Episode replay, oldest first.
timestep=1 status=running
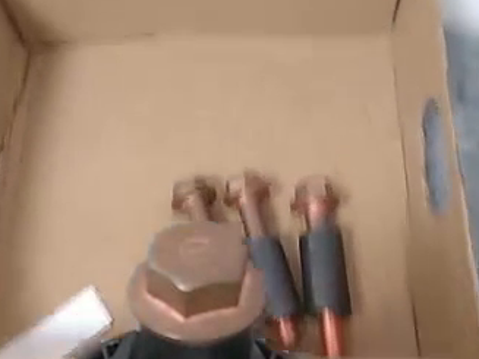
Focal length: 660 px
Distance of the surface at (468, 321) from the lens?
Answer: 0.209 m
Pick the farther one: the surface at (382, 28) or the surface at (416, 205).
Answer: the surface at (382, 28)
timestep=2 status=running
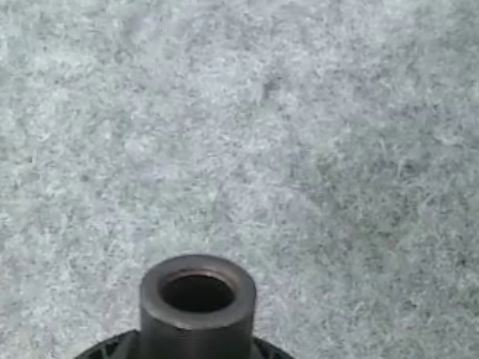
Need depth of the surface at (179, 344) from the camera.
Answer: 0.107 m
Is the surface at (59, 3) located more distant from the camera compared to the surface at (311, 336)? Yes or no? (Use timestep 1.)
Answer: yes
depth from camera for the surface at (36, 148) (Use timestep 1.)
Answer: 0.324 m
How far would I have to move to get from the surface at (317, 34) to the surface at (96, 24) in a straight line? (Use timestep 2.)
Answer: 0.080 m
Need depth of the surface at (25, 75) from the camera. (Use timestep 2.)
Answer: 0.243 m
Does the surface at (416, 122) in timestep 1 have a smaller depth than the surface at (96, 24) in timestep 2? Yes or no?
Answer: no
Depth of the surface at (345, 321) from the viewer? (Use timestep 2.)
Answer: 0.199 m
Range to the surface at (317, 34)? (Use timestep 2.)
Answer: 0.225 m
